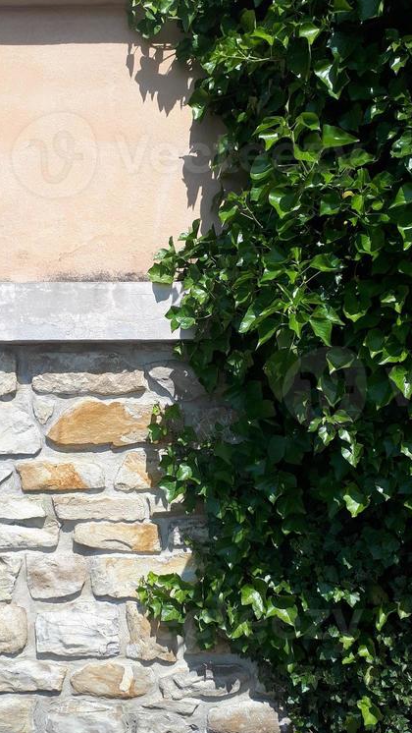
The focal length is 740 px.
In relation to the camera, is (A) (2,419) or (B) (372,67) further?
(A) (2,419)

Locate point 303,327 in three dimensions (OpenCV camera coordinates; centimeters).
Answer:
(32, -13, 243)

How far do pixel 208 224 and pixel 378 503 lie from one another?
118 centimetres

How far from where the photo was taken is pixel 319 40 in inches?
93.8

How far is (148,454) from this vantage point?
277cm

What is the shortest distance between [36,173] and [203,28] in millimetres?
778

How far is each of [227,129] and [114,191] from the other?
0.47m

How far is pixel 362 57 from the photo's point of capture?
2318 mm

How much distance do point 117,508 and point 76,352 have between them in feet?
2.00

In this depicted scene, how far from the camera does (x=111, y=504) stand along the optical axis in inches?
108

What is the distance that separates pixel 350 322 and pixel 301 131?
62cm

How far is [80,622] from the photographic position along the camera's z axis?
2774 mm

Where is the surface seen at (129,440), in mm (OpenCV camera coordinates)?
(-286, 279, 2749)

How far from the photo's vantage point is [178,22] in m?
2.67

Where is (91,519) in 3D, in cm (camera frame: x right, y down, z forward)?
(-43, 58, 275)

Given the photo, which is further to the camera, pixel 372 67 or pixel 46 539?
pixel 46 539

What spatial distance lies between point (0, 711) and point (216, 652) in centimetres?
87

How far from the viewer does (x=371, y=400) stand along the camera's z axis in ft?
7.87

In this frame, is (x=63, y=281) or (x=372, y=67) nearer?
(x=372, y=67)

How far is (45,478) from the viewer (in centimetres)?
273

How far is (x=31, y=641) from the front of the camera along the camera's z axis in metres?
2.79
